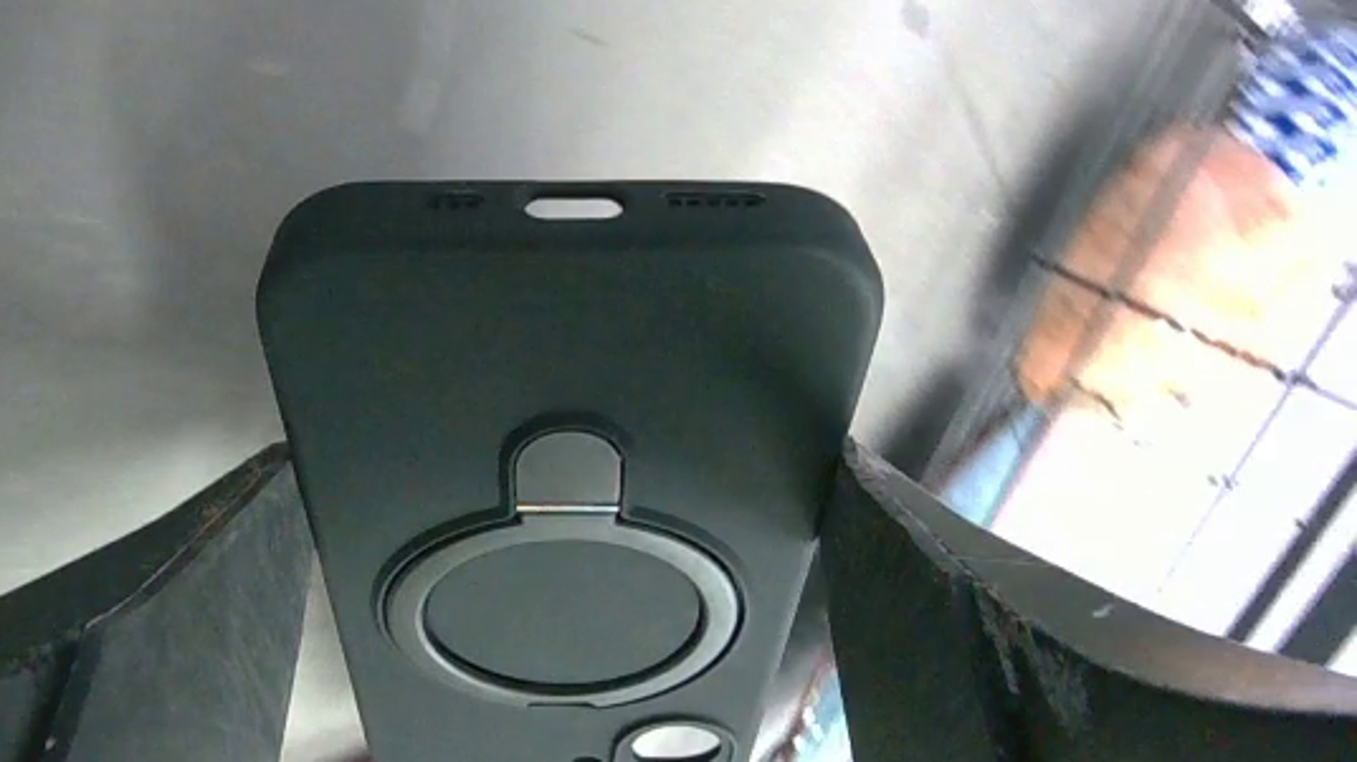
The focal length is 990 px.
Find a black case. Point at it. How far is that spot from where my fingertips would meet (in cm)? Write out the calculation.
Where the fingertips would meet: pixel (566, 468), depth ≈ 14.9 cm
Black case: pixel (532, 603), depth ≈ 14.7 cm
Ahead = object depth − fingertip depth = 14.7 − 14.9 = -0.2 cm
Right of the fingertips ≈ -0.5 cm
Down from the fingertips ≈ 2.0 cm
Total distance = √(ahead² + right² + down²) = √((-0.2)² + (-0.5)² + 2.0²) = 2.1 cm
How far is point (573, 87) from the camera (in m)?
0.174
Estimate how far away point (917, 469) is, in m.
0.470
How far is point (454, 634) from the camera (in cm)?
15.1
